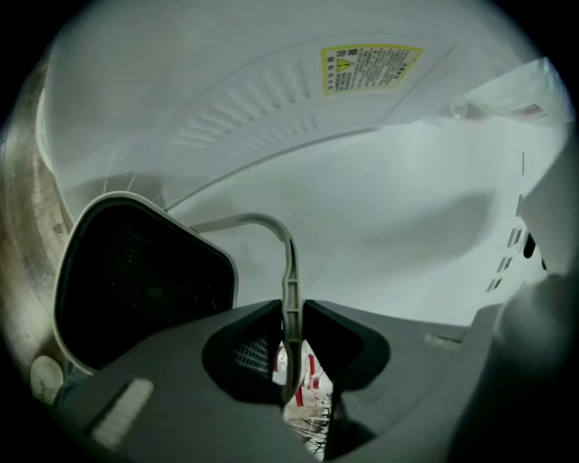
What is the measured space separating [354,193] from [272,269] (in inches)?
11.66

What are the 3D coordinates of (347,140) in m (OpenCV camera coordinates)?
(0.105, -0.174, 0.223)

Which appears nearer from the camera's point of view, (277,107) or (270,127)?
(277,107)

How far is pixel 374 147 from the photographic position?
217mm

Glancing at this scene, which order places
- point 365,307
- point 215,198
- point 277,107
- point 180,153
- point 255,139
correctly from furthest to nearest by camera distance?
point 365,307 → point 215,198 → point 255,139 → point 180,153 → point 277,107

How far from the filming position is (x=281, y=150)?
241 millimetres

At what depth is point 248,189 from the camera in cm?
30.0

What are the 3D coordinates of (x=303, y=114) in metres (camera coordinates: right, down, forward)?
(0.011, -0.122, 0.116)

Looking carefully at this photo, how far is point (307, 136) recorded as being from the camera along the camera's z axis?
0.187 meters

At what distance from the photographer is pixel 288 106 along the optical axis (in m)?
0.097

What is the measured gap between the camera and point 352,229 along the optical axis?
296 millimetres

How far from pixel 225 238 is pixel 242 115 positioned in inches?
13.24

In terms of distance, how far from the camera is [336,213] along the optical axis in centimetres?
28.8

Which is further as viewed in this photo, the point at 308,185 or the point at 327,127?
the point at 308,185

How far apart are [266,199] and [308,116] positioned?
0.204m

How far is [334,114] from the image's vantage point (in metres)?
0.123

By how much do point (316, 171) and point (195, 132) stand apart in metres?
0.216
